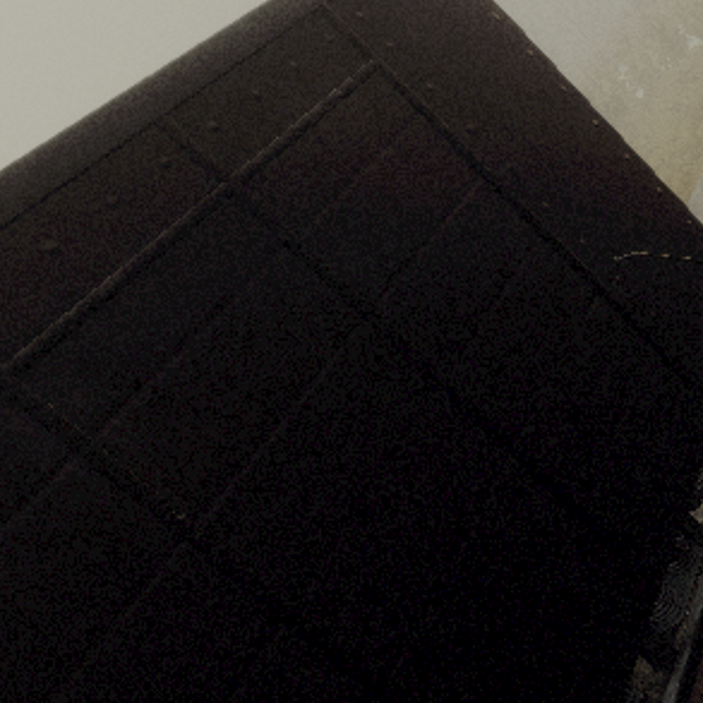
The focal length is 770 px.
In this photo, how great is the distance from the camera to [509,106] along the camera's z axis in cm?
482

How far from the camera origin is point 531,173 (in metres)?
4.69

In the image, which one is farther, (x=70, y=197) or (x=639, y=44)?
(x=639, y=44)

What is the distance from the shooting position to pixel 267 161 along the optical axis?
3.80 m

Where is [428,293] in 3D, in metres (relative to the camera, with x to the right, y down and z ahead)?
(0.42, -0.31, 4.01)

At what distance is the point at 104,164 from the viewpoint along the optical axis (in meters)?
3.46

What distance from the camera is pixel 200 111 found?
3.77m

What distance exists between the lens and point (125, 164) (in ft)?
11.5

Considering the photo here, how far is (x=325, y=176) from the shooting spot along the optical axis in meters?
3.97

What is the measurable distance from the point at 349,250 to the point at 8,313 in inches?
60.9

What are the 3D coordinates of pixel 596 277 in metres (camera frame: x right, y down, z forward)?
(1.54, -0.48, 4.65)

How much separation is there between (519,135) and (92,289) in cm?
283

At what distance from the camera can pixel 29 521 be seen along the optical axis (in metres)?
2.89

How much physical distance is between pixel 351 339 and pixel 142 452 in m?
1.09

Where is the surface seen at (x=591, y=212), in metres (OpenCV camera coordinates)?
(1.58, -0.92, 4.83)

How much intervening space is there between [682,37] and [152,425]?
2651cm

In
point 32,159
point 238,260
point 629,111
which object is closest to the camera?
point 32,159

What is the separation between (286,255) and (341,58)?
1.35 metres

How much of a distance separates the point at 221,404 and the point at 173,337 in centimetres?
35

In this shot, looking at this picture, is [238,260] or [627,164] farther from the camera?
[627,164]

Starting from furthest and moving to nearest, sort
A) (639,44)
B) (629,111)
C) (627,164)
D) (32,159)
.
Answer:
(639,44) → (629,111) → (627,164) → (32,159)

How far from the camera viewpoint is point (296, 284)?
3683mm
